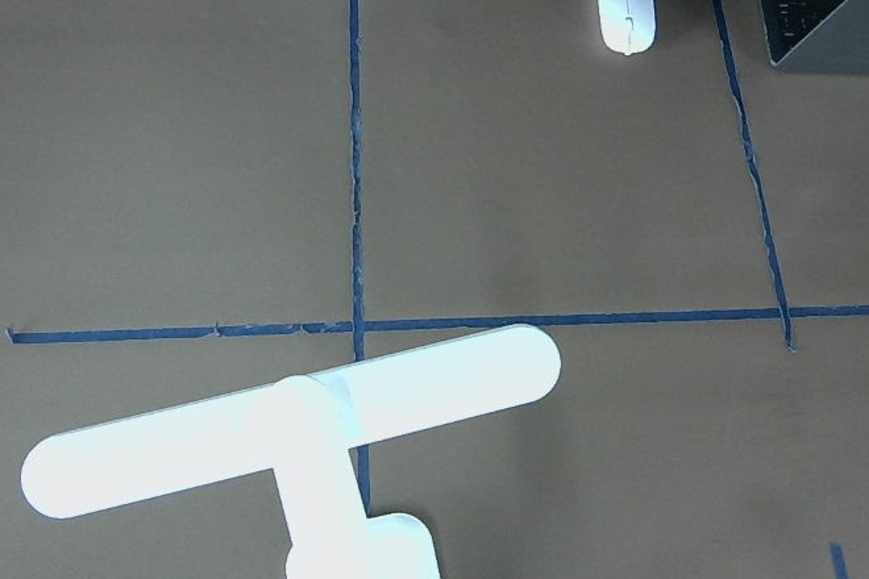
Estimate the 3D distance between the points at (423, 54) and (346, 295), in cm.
28.0
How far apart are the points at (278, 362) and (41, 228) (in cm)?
26.4
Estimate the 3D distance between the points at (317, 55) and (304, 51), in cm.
1.5
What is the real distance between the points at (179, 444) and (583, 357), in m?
0.468
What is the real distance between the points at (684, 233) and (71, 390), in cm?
58.8
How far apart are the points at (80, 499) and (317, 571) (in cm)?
12.2
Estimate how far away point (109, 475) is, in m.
0.446
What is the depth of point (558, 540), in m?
0.766
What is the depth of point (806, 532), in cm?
77.7
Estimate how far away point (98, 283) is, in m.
0.843
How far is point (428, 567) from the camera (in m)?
0.736
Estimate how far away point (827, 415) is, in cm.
81.7
